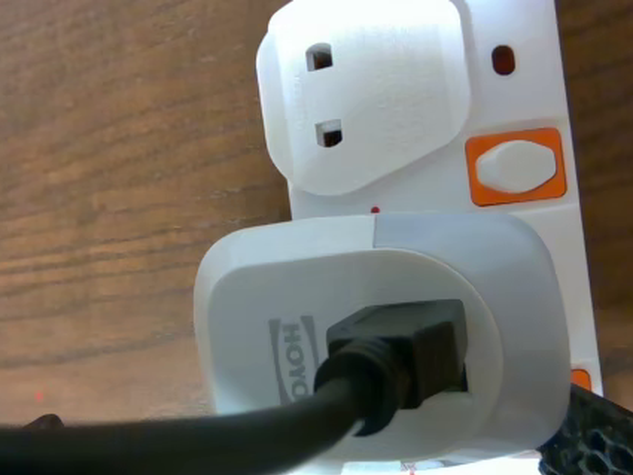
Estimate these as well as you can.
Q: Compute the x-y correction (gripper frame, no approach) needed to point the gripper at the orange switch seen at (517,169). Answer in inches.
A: Right 2 in, up 2 in
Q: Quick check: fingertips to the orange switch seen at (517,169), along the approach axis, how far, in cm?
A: About 3 cm
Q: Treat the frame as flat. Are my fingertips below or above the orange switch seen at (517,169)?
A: Below
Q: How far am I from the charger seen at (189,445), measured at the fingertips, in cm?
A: About 7 cm
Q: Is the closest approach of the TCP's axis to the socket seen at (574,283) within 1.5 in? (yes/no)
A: No
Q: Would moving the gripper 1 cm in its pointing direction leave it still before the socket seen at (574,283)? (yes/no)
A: Yes
